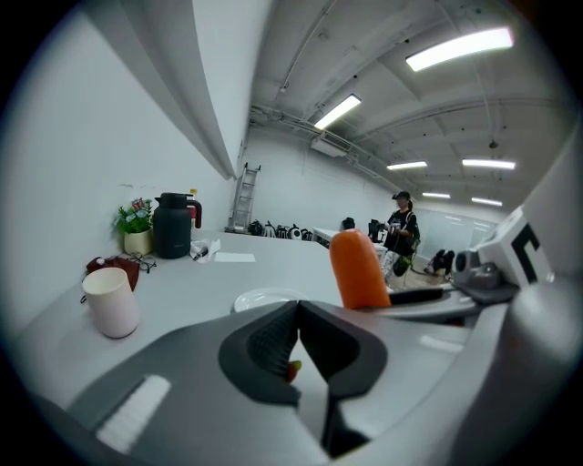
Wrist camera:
Prompt: How far into the scene is the sausage at (x=356, y=271), counting from the camera? Round it.
Response: The camera's distance to the sausage at (x=356, y=271) comes out to 0.1 m.

Prompt: Tell me how much more distant the surface at (x=399, y=152) is than the plate at (x=261, y=299). Round it.
Response: Depth-wise, the surface at (x=399, y=152) exceeds the plate at (x=261, y=299) by 3.2 m.

Prompt: quick q: the surface at (x=202, y=134) under 0.49 m from the cam? (yes/no)
Response: No

Prompt: Would you say the surface at (x=235, y=284) lies more than 0.6 m from where the camera is? (yes/no)
Response: No

Prompt: Work out how far the surface at (x=222, y=155) is from the camera's viewpoint. Round it.
Response: The surface at (x=222, y=155) sits 1.4 m from the camera.

Prompt: What's the distance between the plate at (x=261, y=299) and the surface at (x=376, y=164)? Round it.
Response: The 3D distance between the plate at (x=261, y=299) and the surface at (x=376, y=164) comes to 5.7 m.

Prompt: Distance, the surface at (x=399, y=152) to the surface at (x=235, y=284)? Round it.
Response: The segment joining the surface at (x=399, y=152) and the surface at (x=235, y=284) has a length of 5.5 m.

Prompt: Where along the depth axis is the surface at (x=376, y=164), counting from the camera? Round it.
Response: The estimated depth of the surface at (x=376, y=164) from the camera is 4.2 m.

